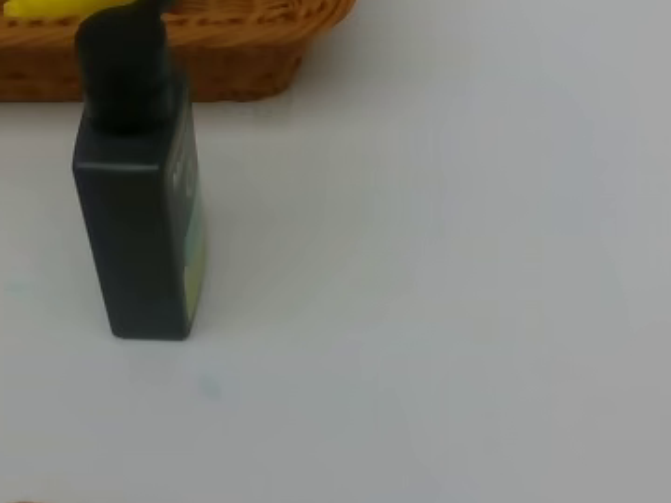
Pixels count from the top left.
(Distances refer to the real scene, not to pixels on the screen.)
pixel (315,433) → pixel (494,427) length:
68 millimeters
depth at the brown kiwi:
No brown kiwi in this image
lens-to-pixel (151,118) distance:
376 millimeters
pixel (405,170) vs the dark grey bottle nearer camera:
The dark grey bottle
